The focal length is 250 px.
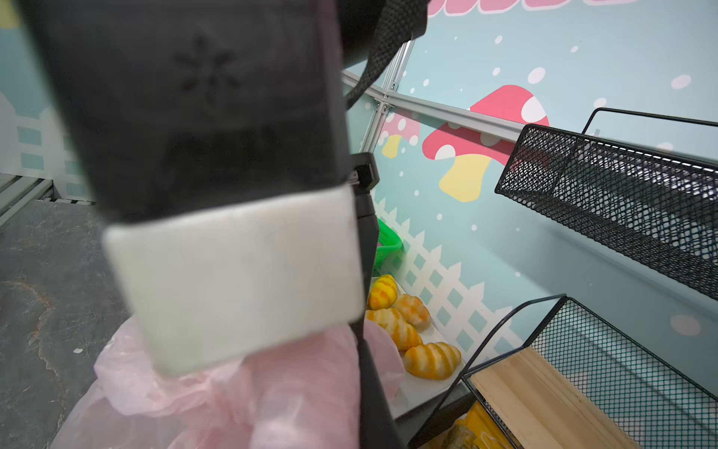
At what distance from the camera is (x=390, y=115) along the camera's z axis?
0.782 m

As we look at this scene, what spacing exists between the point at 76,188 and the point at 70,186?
0.011 metres

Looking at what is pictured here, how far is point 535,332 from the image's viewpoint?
0.349 meters

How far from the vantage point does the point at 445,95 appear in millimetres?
623

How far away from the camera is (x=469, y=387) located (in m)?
0.258

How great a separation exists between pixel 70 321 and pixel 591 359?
717 millimetres

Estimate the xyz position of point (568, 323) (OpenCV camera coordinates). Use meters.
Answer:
(0.333, 0.157, 0.388)

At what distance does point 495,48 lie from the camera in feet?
1.741

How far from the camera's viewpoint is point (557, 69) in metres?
0.436

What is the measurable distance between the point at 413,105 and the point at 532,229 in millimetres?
403

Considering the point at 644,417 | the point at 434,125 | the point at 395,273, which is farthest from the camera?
the point at 395,273

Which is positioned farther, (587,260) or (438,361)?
(438,361)

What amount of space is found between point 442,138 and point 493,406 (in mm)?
518

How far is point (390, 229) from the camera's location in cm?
71.2

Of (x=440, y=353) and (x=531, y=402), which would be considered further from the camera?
(x=440, y=353)

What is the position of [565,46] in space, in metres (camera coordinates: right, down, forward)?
(0.366, -0.269, 0.430)

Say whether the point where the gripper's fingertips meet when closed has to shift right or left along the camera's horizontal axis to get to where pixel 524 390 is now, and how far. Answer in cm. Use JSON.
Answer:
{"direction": "right", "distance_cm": 18.6}

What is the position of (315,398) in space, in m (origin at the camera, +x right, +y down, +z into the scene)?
(-0.009, 0.041, 0.060)

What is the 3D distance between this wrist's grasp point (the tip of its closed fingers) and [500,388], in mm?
256

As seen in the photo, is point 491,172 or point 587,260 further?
point 491,172

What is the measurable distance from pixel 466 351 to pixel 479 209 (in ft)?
0.892

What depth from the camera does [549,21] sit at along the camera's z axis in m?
0.453

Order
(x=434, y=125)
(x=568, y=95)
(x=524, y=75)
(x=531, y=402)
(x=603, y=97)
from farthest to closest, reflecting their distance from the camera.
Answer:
1. (x=434, y=125)
2. (x=524, y=75)
3. (x=568, y=95)
4. (x=603, y=97)
5. (x=531, y=402)

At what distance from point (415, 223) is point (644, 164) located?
0.408 metres

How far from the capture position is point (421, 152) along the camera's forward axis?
0.670 meters

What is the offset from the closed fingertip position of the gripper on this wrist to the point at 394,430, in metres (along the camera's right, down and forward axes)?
(0.011, -0.004, -0.037)

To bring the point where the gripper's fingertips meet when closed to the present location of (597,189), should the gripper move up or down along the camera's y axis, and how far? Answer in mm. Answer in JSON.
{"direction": "up", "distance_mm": 83}
